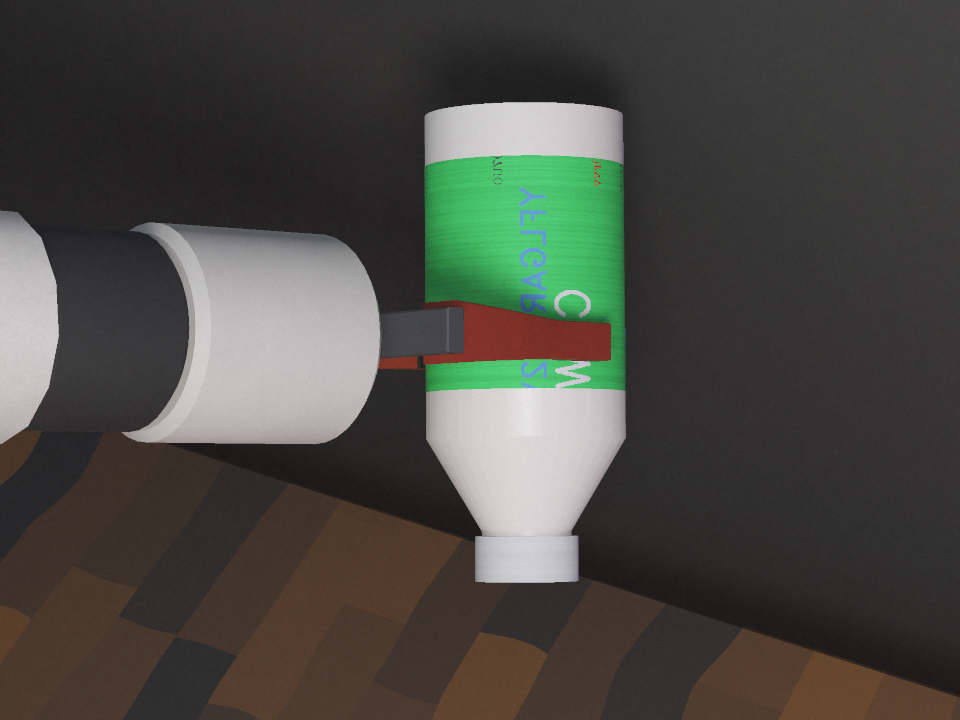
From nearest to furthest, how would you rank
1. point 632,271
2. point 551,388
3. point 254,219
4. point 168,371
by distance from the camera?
point 168,371, point 551,388, point 632,271, point 254,219

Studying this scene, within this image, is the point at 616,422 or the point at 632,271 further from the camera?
the point at 632,271

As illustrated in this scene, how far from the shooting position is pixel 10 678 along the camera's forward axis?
3.385ft

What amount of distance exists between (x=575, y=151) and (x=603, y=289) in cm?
4.0

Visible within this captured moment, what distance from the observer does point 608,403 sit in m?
0.79

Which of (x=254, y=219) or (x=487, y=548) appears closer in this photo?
(x=487, y=548)

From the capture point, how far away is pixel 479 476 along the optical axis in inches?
31.14

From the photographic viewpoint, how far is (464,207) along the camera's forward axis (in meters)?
0.79

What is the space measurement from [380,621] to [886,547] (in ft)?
0.60

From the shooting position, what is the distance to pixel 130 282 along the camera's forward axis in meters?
0.69

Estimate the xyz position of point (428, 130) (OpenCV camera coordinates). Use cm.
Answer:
(-1.5, -6.6, 80.5)

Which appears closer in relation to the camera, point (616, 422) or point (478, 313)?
point (478, 313)

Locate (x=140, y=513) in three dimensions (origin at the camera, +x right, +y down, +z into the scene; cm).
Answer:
(-13.0, 5.9, 106.9)

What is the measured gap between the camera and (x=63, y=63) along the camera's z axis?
1016 millimetres

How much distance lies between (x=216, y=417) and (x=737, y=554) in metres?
0.36

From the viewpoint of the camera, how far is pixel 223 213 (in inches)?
40.93

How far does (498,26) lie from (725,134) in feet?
0.26

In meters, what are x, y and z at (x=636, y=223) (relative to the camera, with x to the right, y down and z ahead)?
(0.051, -0.044, 0.904)

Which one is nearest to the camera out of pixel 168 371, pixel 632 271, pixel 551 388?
pixel 168 371

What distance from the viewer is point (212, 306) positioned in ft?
2.31

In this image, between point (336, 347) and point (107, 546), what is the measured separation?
14.03 inches

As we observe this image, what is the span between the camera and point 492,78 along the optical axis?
884 mm

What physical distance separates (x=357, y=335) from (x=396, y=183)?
9.19 inches
